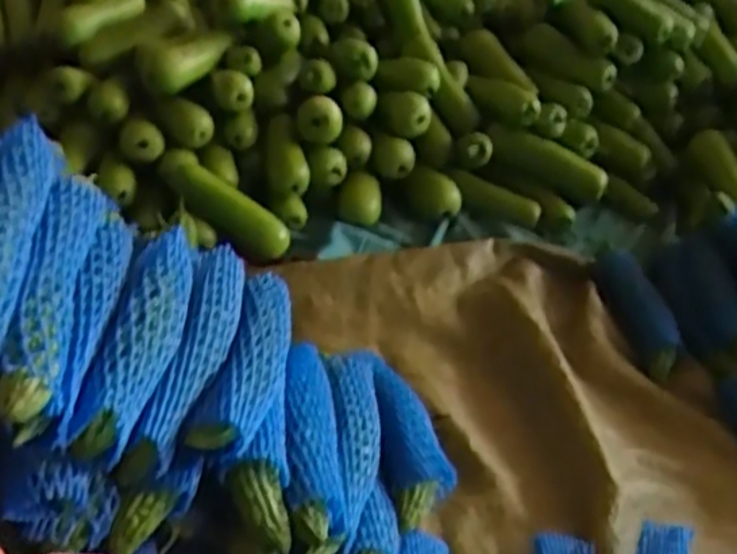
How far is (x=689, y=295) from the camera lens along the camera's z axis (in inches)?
47.31

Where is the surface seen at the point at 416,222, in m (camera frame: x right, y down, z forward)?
(0.081, -0.092, 1.325)

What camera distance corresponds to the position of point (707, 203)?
47.16 inches

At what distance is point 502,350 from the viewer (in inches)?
40.97

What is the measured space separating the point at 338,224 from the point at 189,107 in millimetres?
290

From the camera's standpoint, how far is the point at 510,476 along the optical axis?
90.1 centimetres

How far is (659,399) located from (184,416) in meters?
0.678

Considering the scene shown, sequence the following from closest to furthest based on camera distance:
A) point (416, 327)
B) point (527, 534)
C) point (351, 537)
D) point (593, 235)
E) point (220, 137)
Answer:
1. point (351, 537)
2. point (527, 534)
3. point (416, 327)
4. point (220, 137)
5. point (593, 235)

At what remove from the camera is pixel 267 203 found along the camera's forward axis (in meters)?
1.262

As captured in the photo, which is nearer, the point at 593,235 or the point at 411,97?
the point at 411,97

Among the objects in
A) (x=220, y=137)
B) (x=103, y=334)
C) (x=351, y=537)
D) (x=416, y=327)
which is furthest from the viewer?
(x=220, y=137)

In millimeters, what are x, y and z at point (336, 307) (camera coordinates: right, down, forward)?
(-45, 43, 1111)

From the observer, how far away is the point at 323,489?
2.109ft

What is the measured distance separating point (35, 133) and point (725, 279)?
0.969 meters

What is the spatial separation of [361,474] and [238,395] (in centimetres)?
15.8

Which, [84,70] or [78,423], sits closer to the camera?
[78,423]

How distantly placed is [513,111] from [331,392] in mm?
785

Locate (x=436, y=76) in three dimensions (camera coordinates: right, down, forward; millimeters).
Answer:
(109, -320, 1255)

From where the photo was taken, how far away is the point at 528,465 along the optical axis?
913mm

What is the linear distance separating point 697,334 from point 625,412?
0.893 ft

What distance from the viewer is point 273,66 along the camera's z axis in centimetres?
123.8

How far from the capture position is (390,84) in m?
1.390

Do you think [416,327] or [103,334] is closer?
[103,334]
